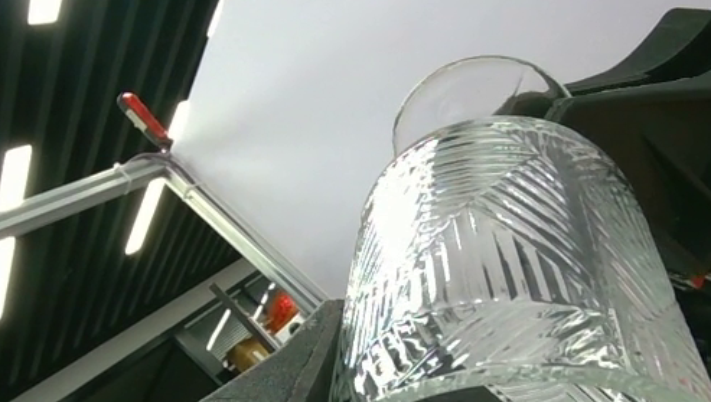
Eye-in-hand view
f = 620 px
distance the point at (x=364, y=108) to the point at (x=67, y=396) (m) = 3.93
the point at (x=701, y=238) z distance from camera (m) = 0.19
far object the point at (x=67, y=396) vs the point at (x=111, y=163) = point at (x=67, y=396)
